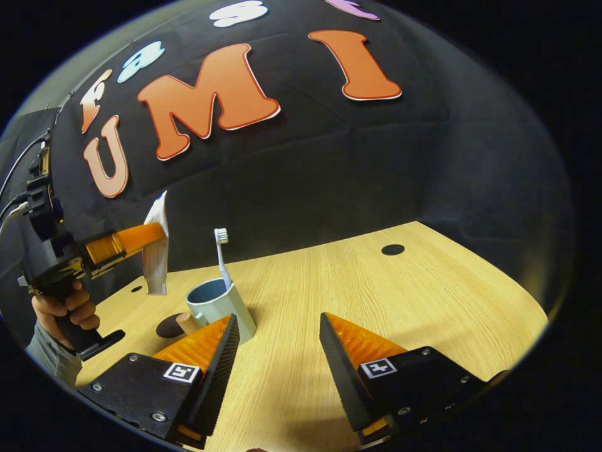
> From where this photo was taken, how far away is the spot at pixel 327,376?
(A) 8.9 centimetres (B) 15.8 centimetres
B
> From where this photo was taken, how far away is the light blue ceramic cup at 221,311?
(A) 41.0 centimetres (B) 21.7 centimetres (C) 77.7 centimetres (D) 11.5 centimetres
B
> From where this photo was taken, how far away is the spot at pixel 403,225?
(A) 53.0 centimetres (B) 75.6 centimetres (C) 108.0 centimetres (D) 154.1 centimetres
A
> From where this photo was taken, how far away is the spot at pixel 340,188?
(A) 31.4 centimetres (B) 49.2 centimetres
B
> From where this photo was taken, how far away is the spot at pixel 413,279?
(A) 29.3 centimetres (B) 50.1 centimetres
A
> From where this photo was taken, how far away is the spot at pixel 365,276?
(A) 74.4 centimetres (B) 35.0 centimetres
B
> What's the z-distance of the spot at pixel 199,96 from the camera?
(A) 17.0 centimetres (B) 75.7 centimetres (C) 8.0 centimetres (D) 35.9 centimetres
D
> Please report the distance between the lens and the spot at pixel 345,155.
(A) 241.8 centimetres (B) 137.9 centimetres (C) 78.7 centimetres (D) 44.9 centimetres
D
